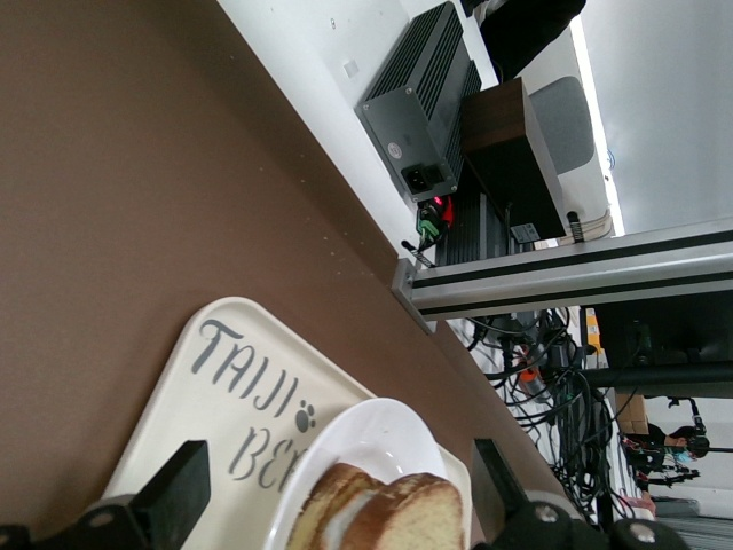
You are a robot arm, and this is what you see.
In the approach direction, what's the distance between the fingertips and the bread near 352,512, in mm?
74 mm

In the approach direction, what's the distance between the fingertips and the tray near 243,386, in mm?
82 mm

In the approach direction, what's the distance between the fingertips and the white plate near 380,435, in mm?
147 mm

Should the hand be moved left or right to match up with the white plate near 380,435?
Right

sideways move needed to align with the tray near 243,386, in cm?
6.1 cm left

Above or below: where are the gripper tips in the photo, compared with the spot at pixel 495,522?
Above

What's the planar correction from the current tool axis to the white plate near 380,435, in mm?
17 mm right; 62 mm down

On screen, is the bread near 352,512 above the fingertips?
No

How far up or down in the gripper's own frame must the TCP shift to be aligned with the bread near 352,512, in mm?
73 mm down

